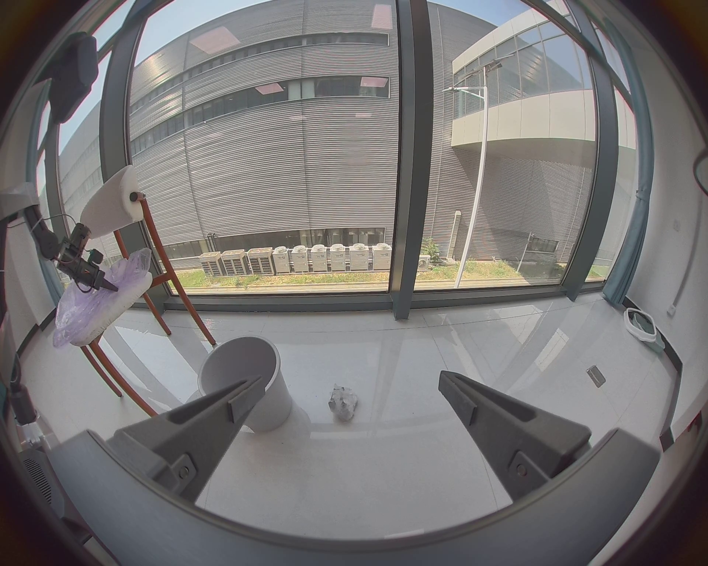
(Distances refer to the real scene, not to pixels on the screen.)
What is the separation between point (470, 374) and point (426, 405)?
0.22 meters

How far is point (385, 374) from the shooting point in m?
0.63

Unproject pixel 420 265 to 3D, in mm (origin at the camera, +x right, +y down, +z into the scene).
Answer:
(334, -89, 929)

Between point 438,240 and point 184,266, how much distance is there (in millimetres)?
1387

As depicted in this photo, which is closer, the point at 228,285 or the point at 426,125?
the point at 426,125

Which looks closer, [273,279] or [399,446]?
[399,446]

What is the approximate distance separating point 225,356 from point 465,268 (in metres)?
1.12

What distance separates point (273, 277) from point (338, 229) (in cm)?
41.9

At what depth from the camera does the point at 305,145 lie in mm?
638

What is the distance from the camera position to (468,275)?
0.97 m

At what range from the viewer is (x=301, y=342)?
0.76 meters

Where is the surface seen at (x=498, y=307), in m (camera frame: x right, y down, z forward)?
(0.821, 0.137, 0.923)

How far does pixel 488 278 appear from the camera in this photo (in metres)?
0.99

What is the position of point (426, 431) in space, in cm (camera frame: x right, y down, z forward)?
(21.3, 43.0, 45.2)

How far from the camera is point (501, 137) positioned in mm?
571

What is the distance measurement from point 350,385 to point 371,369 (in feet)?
0.32

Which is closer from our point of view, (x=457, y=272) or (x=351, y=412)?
(x=351, y=412)

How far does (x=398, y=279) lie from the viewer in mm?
826

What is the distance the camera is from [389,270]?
3.118 ft

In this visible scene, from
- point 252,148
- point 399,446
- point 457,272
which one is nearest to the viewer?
point 399,446

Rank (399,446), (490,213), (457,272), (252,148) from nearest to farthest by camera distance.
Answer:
(399,446) → (252,148) → (490,213) → (457,272)

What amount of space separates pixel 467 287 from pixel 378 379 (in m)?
0.76

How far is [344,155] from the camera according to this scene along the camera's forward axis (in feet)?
2.19
